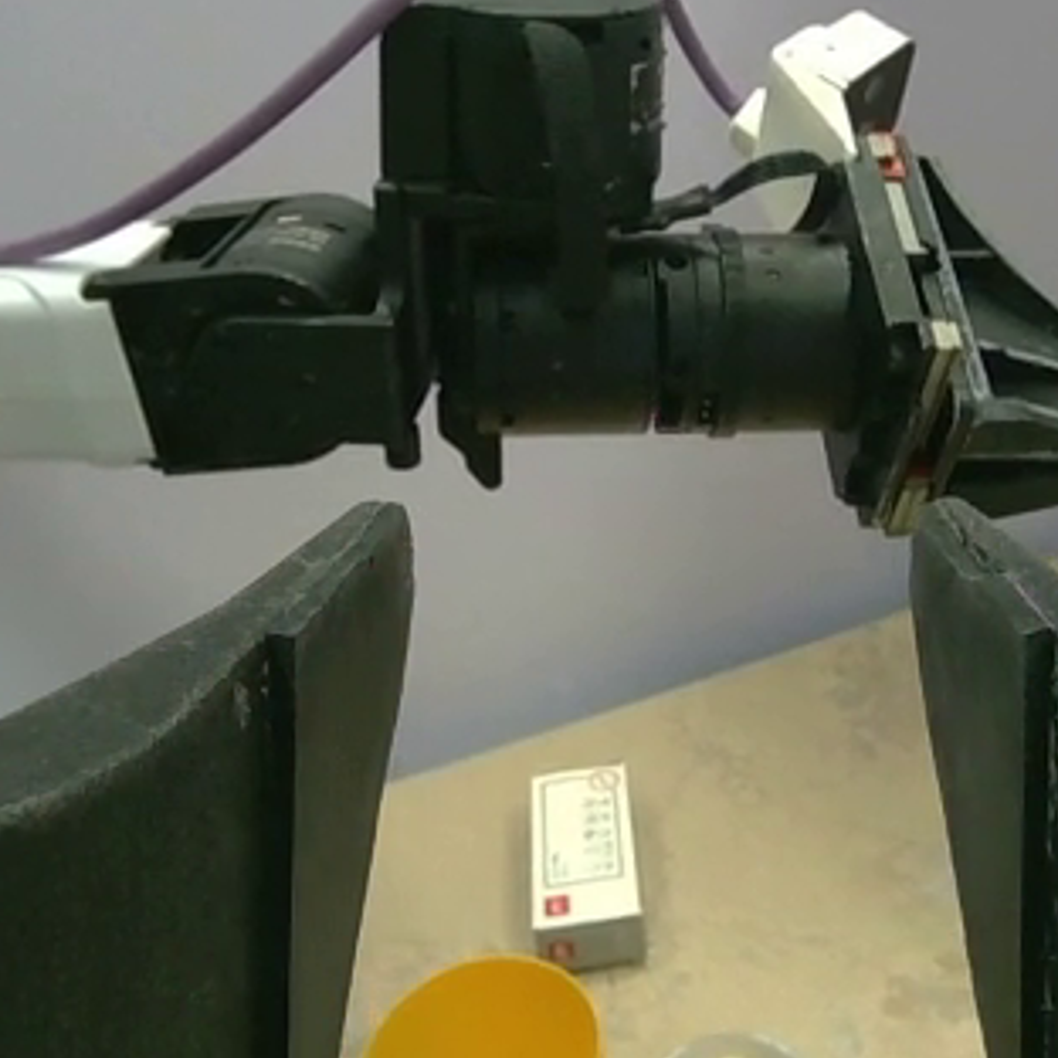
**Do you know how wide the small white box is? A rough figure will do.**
About 6 centimeters.

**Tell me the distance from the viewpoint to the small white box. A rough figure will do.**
About 67 centimeters.

